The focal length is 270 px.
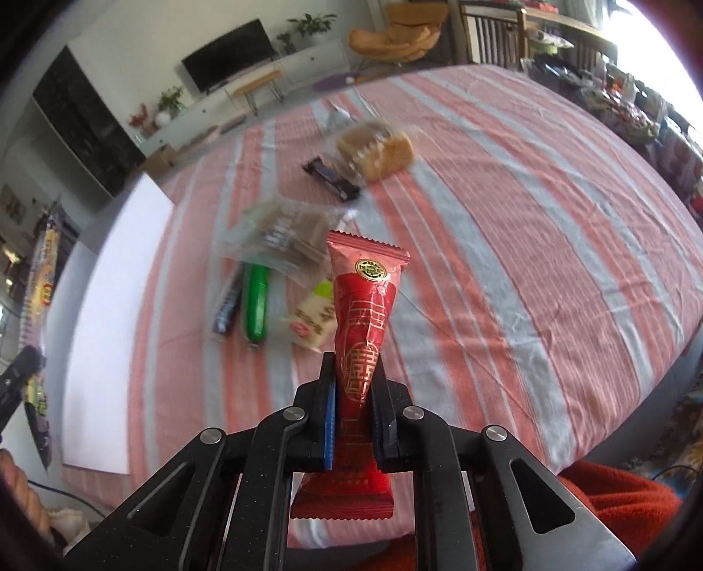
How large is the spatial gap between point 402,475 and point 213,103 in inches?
120.20

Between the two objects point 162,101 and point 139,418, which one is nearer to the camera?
point 139,418

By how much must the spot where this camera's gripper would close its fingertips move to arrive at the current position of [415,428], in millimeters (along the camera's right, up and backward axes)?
(19, -4, 58)

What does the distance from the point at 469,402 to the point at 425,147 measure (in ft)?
1.029

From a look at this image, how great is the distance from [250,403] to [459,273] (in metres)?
0.215

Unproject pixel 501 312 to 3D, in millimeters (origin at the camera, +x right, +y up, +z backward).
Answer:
(124, -17, -193)

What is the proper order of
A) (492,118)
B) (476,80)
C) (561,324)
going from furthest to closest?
1. (476,80)
2. (492,118)
3. (561,324)

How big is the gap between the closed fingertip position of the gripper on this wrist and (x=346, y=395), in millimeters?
39

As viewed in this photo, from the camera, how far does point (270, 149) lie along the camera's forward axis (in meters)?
0.438

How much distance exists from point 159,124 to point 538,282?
131.23 inches

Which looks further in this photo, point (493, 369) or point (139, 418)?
point (139, 418)

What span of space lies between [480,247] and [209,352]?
28.8 cm

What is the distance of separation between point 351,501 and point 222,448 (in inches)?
1.84

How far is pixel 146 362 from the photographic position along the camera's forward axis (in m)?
0.276

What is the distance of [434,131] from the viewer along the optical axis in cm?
33.7

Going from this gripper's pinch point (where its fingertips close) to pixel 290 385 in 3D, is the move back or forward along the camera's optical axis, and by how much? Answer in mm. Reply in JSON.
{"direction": "forward", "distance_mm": 84}

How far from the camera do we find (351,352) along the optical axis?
3.69 inches

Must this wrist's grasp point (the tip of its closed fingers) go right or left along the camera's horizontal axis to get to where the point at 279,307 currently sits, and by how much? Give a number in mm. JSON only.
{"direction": "left", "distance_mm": 67}

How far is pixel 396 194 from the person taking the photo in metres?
0.288

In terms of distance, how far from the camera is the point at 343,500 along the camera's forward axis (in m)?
0.072

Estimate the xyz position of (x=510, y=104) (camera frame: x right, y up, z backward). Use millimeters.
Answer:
(295, 337, -338)

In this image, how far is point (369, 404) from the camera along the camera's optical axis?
8.9 cm

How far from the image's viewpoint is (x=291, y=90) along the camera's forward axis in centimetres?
212.5

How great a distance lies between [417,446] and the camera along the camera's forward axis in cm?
6.6

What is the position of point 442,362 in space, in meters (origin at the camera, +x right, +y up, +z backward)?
(0.070, -0.053, -0.189)

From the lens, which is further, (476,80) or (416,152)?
(476,80)

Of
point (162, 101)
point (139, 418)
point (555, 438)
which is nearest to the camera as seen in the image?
point (555, 438)
